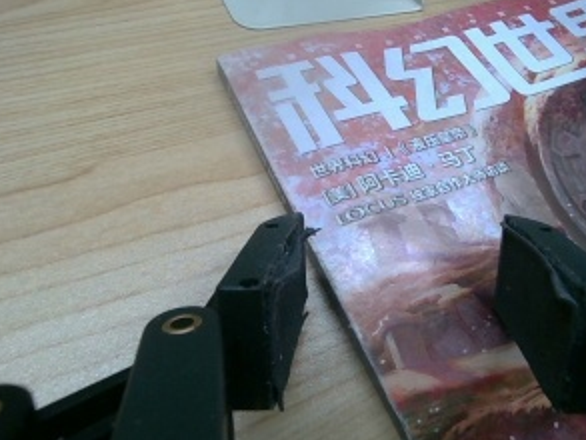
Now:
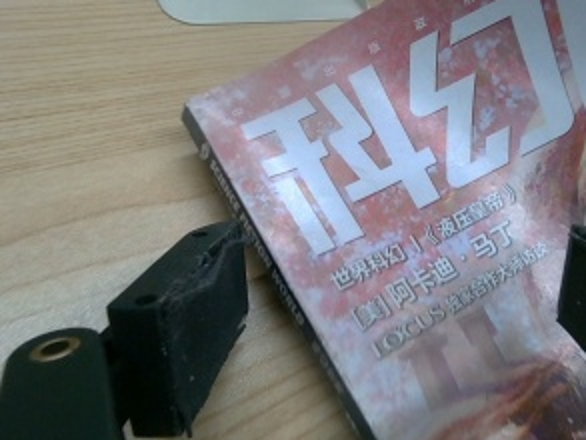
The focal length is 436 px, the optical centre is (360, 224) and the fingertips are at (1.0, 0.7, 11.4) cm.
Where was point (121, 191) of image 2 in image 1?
[192, 170]
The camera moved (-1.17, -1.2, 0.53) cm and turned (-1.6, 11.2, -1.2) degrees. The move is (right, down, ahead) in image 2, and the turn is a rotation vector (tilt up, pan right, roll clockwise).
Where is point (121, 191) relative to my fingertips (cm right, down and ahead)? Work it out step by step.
In image 1: (192, 170)
Lens distortion: small
With the camera's turn undone = (192, 170) rotated by (1.6, -11.2, 1.2) degrees = (85, 146)
Parallax in y = 146 - 191 = -45 px
Pixels from centre = 146 - 224 = -78 px
Depth = (focal length × move down - pixels from centre × move ahead) / parallax = (436 × (-1.2) - (-78) × 0.53) / (-45) = (-523.2 - (-41.34)) / (-45) = -481.86 / (-45) = 10.7 cm
Right of the camera = (x - centre x) × depth / focal length = (121 - 360) × 10.7 / 436 = -5.9 cm
Down from the camera = (y - centre y) × depth / focal length = (191 - 224) × 10.7 / 436 = -0.8 cm
Offset = (right, down, depth) - fingertips = (-5.9, -0.8, 10.7) - (1.0, 0.7, 11.4) = (-6.9, -1.5, -0.7) cm
Is that point where the fingertips would close? no
